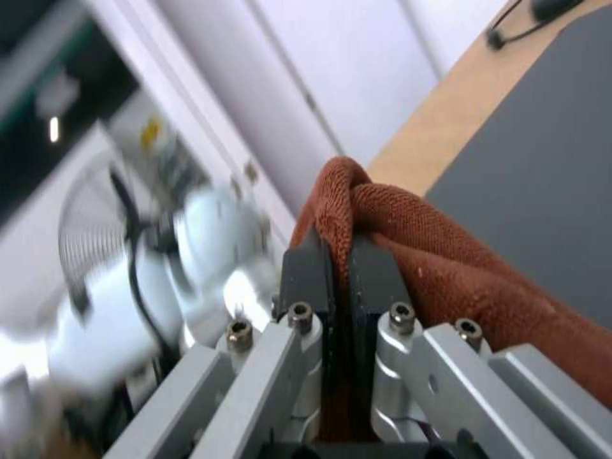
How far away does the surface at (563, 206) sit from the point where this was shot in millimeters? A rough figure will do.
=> Roughly 255 millimeters from the viewpoint.
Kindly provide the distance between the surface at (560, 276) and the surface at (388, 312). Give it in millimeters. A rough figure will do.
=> I get 201 millimeters.
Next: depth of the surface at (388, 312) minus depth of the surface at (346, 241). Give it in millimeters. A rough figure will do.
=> I'd say -26 millimeters.
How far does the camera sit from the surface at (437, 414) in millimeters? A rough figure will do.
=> Roughly 75 millimeters.
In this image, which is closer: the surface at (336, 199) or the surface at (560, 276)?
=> The surface at (336, 199) is the nearer one.
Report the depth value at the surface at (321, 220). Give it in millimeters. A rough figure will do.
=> It's roughly 126 millimeters from the lens.
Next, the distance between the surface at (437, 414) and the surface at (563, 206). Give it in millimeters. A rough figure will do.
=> I get 258 millimeters.
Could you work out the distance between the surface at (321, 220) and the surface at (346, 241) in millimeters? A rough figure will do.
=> Looks like 14 millimeters.
